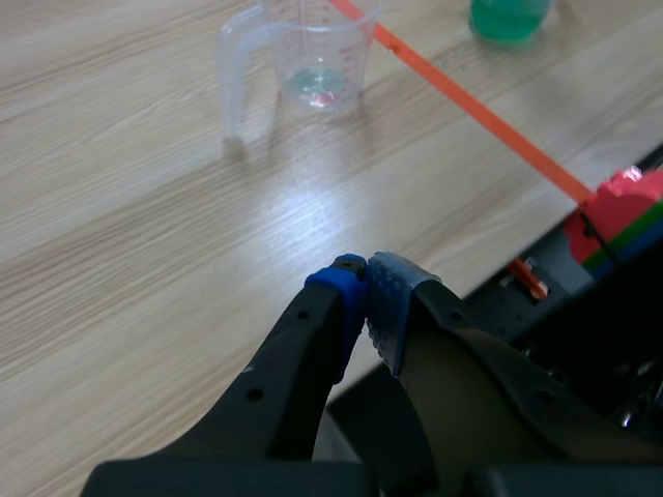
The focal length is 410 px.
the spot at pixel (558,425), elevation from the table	19.0 centimeters
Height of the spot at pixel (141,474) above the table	20.2 centimeters
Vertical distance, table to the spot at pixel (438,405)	16.1 centimeters
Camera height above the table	25.3 centimeters
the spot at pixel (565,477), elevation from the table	20.4 centimeters
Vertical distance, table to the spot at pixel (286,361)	17.6 centimeters
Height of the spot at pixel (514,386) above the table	18.5 centimeters
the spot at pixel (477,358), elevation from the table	17.9 centimeters
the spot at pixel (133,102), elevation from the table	0.0 centimeters
